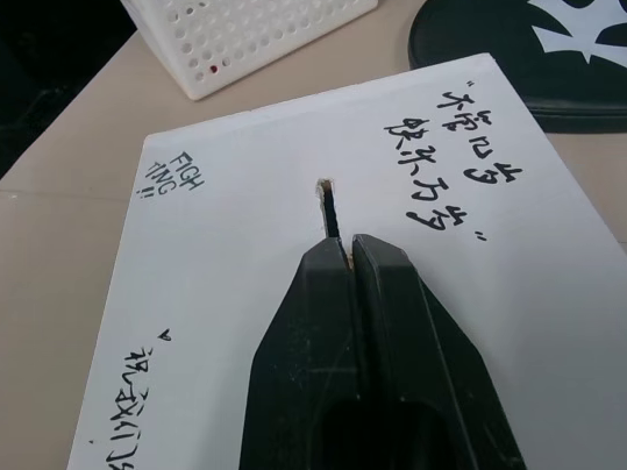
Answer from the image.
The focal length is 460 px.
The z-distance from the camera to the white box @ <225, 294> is 11.0 centimetres.
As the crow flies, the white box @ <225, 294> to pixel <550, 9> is 38.6 centimetres.
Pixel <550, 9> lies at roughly 36.6 centimetres from the camera.
